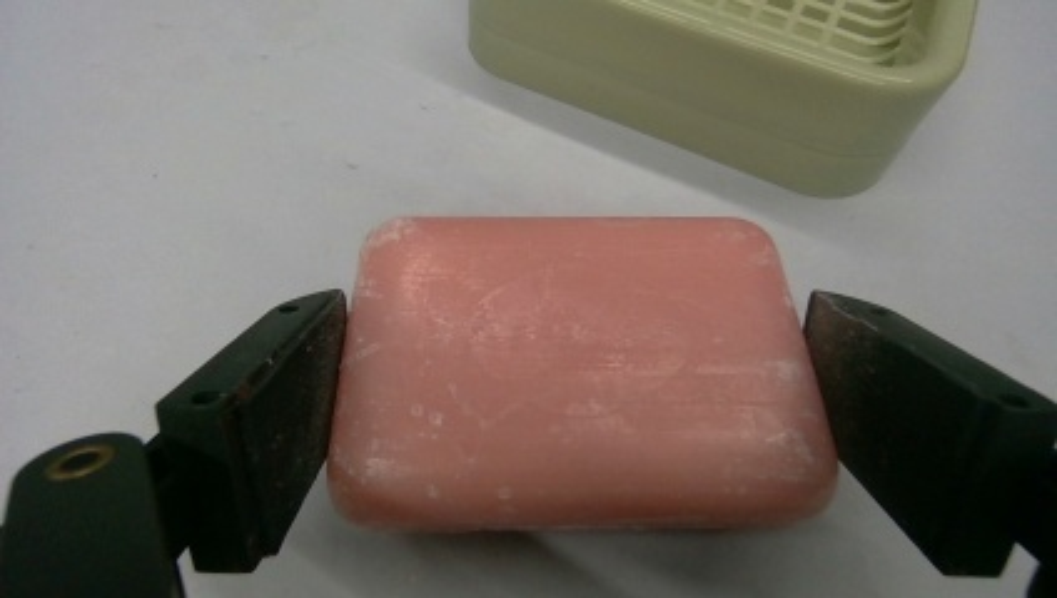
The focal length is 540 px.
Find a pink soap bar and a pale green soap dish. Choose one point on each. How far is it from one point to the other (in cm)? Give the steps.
Pink soap bar: at (577, 392), depth ≈ 7.3 cm
Pale green soap dish: at (791, 85), depth ≈ 11.8 cm
Difference in the image plane ≈ 7.9 cm
Depth difference = 11.8 - 7.3 = 4.5 cm
Total distance = √(difference in the image plane² + depth difference²) = √(7.9² + 4.5²) = 9.1 cm
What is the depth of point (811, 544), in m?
0.098
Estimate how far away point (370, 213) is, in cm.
13.2
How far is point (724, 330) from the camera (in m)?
0.079
